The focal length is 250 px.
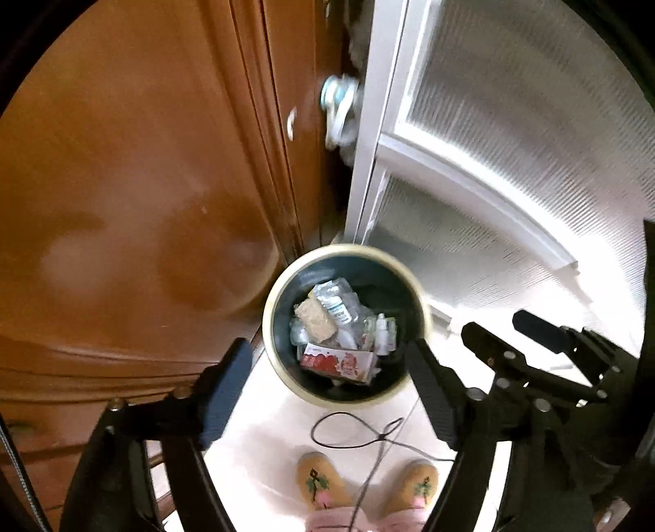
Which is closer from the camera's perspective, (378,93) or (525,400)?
(525,400)

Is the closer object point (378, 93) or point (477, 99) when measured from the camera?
point (477, 99)

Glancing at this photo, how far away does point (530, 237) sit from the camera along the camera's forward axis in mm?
218

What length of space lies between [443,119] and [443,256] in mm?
235

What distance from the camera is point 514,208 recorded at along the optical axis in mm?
204

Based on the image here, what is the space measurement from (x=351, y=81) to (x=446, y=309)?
470 mm

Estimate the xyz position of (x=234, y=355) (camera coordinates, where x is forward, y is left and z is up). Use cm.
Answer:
(9.3, 3.7, -3.1)

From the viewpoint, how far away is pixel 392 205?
0.329m

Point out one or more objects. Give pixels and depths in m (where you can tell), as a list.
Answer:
- tan sponge-like block (313, 321)
- pale tiled floor (270, 426): 0.505 m
- small white dropper bottle (383, 334)
- brown wooden cabinet (123, 184)
- thin black cable (348, 430)
- clear plastic bottle (338, 303)

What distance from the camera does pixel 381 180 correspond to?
0.292 m

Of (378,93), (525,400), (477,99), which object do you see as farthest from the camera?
(378,93)

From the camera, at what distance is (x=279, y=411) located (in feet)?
1.695

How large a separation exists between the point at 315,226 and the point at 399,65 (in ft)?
0.775

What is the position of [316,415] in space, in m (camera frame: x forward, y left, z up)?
(0.515, 0.023, -0.312)

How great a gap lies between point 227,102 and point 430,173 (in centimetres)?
21.5

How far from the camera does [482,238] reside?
0.282 m

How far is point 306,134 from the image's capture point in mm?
195

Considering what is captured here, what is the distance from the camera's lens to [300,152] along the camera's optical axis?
0.676 ft
